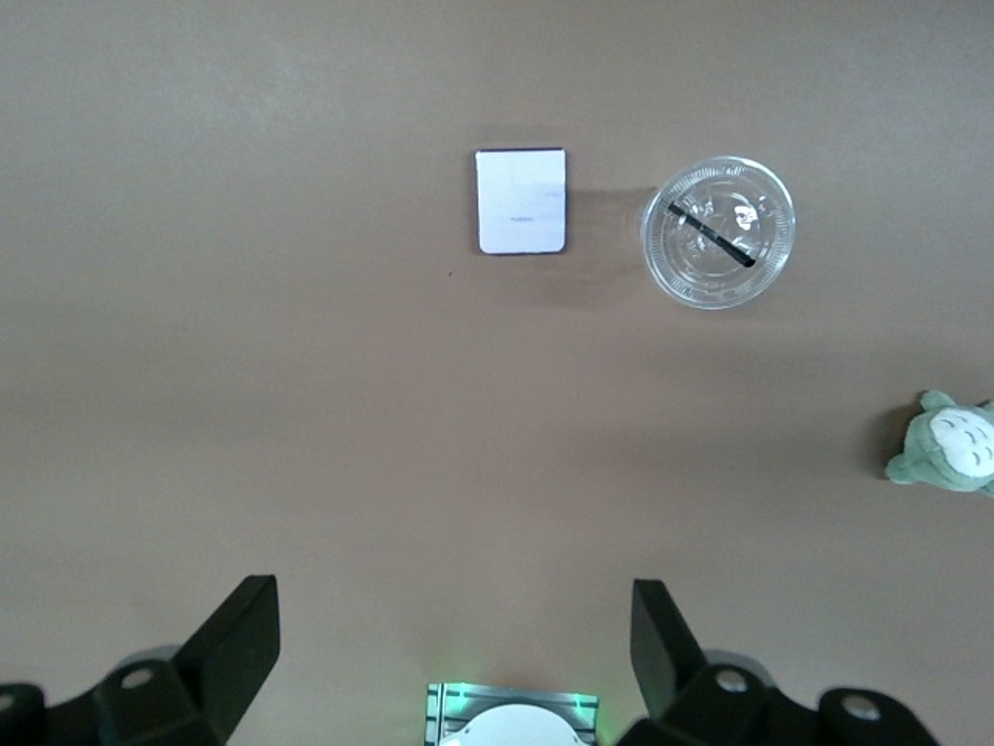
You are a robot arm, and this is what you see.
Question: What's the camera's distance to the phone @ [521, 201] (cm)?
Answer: The phone @ [521, 201] sits about 51.2 centimetres away.

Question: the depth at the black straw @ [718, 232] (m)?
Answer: Depth: 0.398 metres.

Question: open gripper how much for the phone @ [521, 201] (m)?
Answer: Just about 0.075 metres.

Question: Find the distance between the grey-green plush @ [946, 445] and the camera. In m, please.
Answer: Approximately 0.516 metres.

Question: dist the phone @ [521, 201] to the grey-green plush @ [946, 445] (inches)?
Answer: Approximately 16.7 inches.

